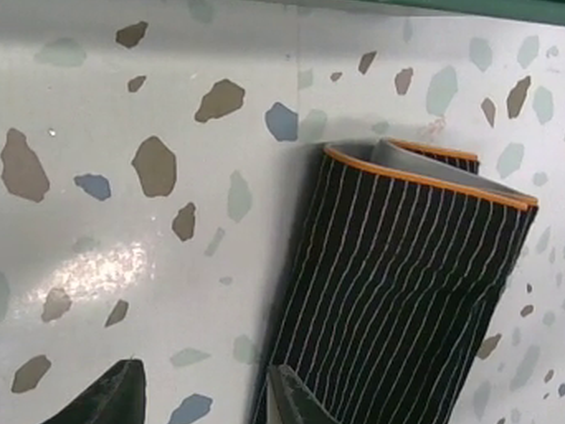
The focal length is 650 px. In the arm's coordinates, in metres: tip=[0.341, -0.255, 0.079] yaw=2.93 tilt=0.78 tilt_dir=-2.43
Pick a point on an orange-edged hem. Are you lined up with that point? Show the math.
Orange-edged hem: at (521, 202)
Going straight down, the gripper lands at: (104, 305)
Offset right in the image ≈ 0.137 m
Offset up in the image ≈ 0.029 m
Image right, in the arm's axes = (cos(yaw), sin(yaw)) = (cos(2.93), sin(2.93)) = (-0.978, 0.210)
Image up, in the arm's axes = (-sin(yaw), cos(yaw)) = (-0.210, -0.978)
Move = offset right * image right + offset up * image up = 0.137 * (-0.978, 0.210) + 0.029 * (-0.210, -0.978) = (-0.140, 0.000) m
Target = tip + move = (0.341, -0.255) + (-0.140, 0.000) = (0.201, -0.255) m
Distance to move = sqrt((-0.140)^2 + 0.000^2) = 0.140 m
Lined up (within 0.02 m)? 0.140 >= 0.02, so no
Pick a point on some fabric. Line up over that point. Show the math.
Fabric: at (403, 259)
Going straight down, the gripper lands at: (104, 305)
Offset right in the image ≈ 0.101 m
Offset up in the image ≈ 0.009 m
Image right, in the arm's axes = (cos(yaw), sin(yaw)) = (cos(2.93), sin(2.93)) = (-0.978, 0.210)
Image up, in the arm's axes = (-sin(yaw), cos(yaw)) = (-0.210, -0.978)
Move = offset right * image right + offset up * image up = 0.101 * (-0.978, 0.210) + 0.009 * (-0.210, -0.978) = (-0.101, 0.012) m
Target = tip + move = (0.341, -0.255) + (-0.101, 0.012) = (0.240, -0.243) m
Distance to move = sqrt((-0.101)^2 + 0.012^2) = 0.102 m
Lined up before moving (within 0.02 m)? 0.102 >= 0.02, so no
